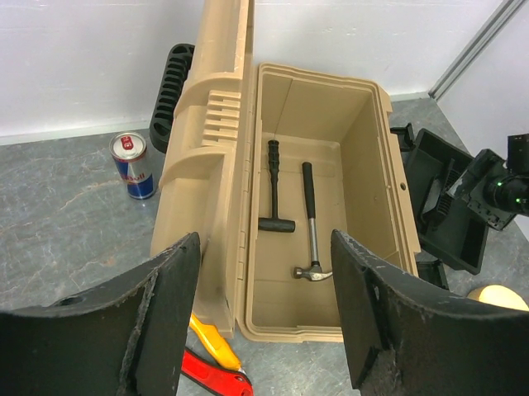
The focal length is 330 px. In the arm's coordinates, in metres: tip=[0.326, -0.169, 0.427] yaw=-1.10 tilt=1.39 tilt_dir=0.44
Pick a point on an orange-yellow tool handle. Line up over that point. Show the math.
Orange-yellow tool handle: at (212, 340)
Where the gripper would land: (219, 341)
Gap right in the picture: about -0.012 m
Gap up in the picture: about 0.001 m
Picture right, in the arm's axes = (cos(yaw), sin(yaw)) = (cos(-1.10), sin(-1.10)) = (0.454, -0.891)
Picture up, in the arm's axes = (-sin(yaw), cos(yaw)) = (0.891, 0.454)
Move = gap right * picture right + gap up * picture up = -0.012 * (0.454, -0.891) + 0.001 * (0.891, 0.454) = (-0.005, 0.011) m
Goal = tip + move = (0.326, -0.169) + (-0.005, 0.011) = (0.321, -0.158) m
Distance to move = sqrt((-0.005)^2 + 0.011^2) = 0.012 m
Lined up before the move (within 0.02 m)? 0.012 < 0.02, so yes
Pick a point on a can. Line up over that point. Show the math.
Can: at (129, 144)
Where the gripper would land: (219, 341)
Gap right in the picture: about -0.161 m
Gap up in the picture: about 0.256 m
Picture right, in the arm's axes = (cos(yaw), sin(yaw)) = (cos(-1.10), sin(-1.10)) = (0.454, -0.891)
Picture up, in the arm's axes = (-sin(yaw), cos(yaw)) = (0.891, 0.454)
Move = gap right * picture right + gap up * picture up = -0.161 * (0.454, -0.891) + 0.256 * (0.891, 0.454) = (0.155, 0.260) m
Goal = tip + move = (0.326, -0.169) + (0.155, 0.260) = (0.481, 0.091) m
Distance to move = sqrt(0.155^2 + 0.260^2) = 0.303 m
Lined up before the move (within 0.02 m)? 0.303 >= 0.02, so no
